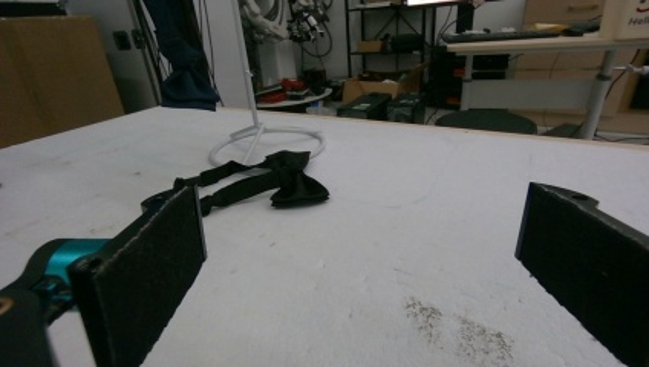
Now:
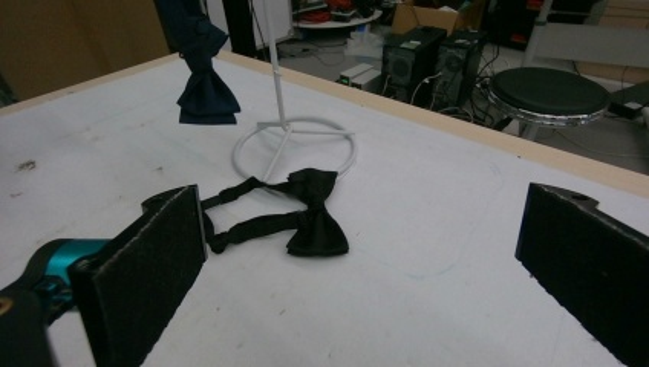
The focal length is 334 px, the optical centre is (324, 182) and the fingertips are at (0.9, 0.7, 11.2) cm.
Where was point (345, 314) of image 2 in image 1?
[333, 237]
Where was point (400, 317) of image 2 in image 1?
[385, 232]
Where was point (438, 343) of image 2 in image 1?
[424, 243]
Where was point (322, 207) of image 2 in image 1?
[300, 170]
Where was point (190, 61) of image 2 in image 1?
[171, 58]
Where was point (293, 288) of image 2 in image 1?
[280, 228]
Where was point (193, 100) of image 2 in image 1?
[173, 89]
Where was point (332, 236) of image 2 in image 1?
[312, 189]
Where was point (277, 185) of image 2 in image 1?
[255, 165]
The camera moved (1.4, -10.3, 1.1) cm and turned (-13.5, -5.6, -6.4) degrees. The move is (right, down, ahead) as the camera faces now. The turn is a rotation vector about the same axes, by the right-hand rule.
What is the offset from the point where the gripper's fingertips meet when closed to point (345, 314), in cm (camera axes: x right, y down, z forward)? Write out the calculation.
Match in image 1: (333, 237)
Lens distortion: small
Corrected for the turn = (333, 237) rotated by (13.5, 5.6, 6.4) degrees = (364, 160)
Parallax in y = 160 - 314 = -154 px
Pixels from centre = 160 - 182 = -22 px
Depth = (focal length · move down - pixels from centre · move ahead) / parallax = (334 · (-10.3) - (-22) · 1.1) / (-154) = (-3440.2 - (-24.2)) / (-154) = -3416 / (-154) = 22.2 cm
Right of the camera = (x - centre x) · depth / focal length = (345 - 324) · 22.2 / 334 = 1.4 cm
Down from the camera = (y - centre y) · depth / focal length = (314 - 182) · 22.2 / 334 = 8.8 cm
Offset = (right, down, depth) - fingertips = (1.4, 8.8, 22.2) - (0.9, 0.7, 11.2) = (0.5, 8.1, 11.0) cm
Would closing now pinch that exact spot? no
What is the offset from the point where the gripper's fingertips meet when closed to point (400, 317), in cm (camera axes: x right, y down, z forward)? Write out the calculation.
Match in image 1: (385, 232)
Lens distortion: small
Corrected for the turn = (385, 232) rotated by (13.5, 5.6, 6.4) degrees = (417, 162)
Parallax in y = 162 - 317 = -155 px
Pixels from centre = 162 - 182 = -20 px
Depth = (focal length · move down - pixels from centre · move ahead) / parallax = (334 · (-10.3) - (-20) · 1.1) / (-155) = (-3440.2 - (-22)) / (-155) = -3418.2 / (-155) = 22.1 cm
Right of the camera = (x - centre x) · depth / focal length = (400 - 324) · 22.1 / 334 = 5.0 cm
Down from the camera = (y - centre y) · depth / focal length = (317 - 182) · 22.1 / 334 = 8.9 cm
Offset = (right, down, depth) - fingertips = (5.0, 8.9, 22.1) - (0.9, 0.7, 11.2) = (4.1, 8.2, 10.9) cm
Would closing now pinch that exact spot? no
